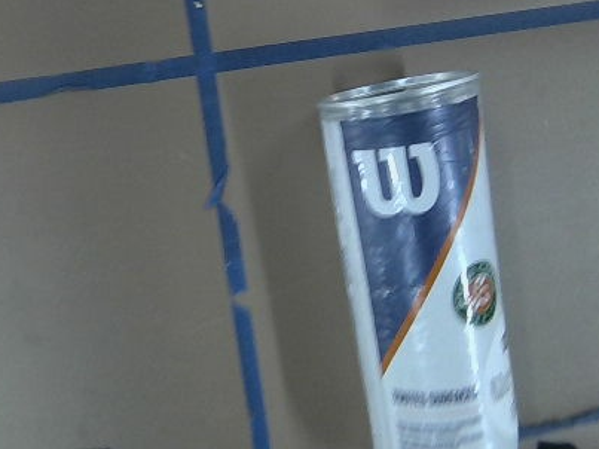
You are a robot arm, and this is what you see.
Is point (553, 262) nearer than 16 centimeters to the camera or not? Yes or no?

no

What distance separates point (124, 354) from the camera? (in cm)

about 35.8 centimeters

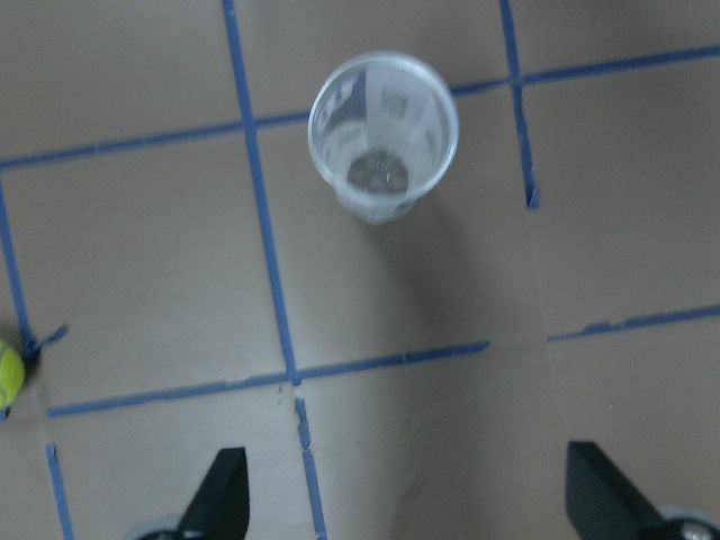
Is point (61, 133) nearer than 120 centimeters to the camera or not? Yes or no?

yes

What distance separates point (199, 43) from the camera? (in cm)

about 46.7 centimeters

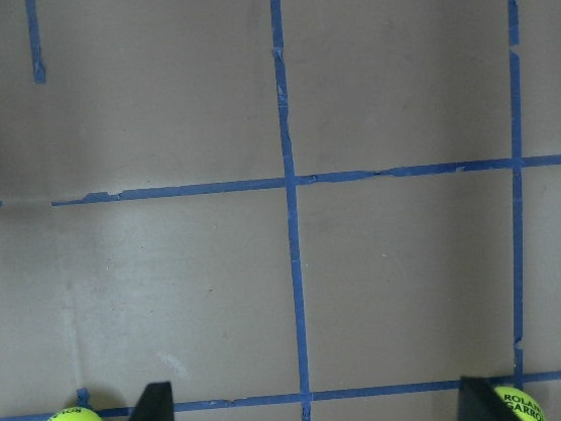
Is point (494, 159) nearer than 70 centimeters to the camera or not? Yes or no?

yes

What distance separates point (18, 291) from the camera? (in cm)

about 49.6 centimeters

